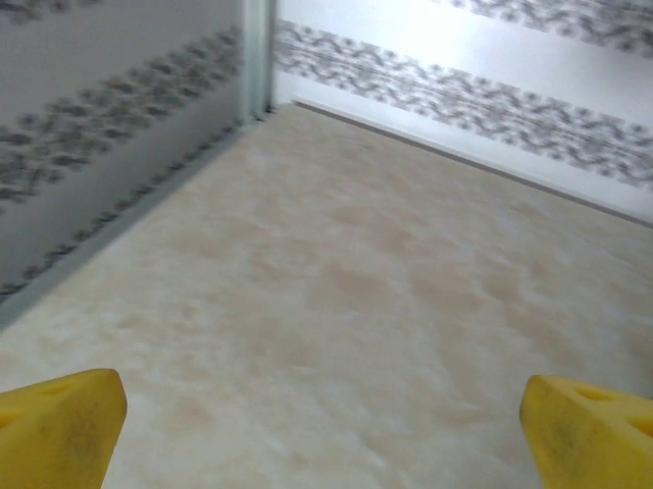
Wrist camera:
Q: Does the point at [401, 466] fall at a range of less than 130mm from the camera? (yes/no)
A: no
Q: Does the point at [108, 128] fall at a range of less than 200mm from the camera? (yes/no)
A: no
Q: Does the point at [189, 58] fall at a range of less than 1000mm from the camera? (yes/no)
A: yes
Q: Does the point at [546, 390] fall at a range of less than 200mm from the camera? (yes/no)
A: yes
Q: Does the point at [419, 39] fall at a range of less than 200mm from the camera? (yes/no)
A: no
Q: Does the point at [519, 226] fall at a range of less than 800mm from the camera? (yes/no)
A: yes
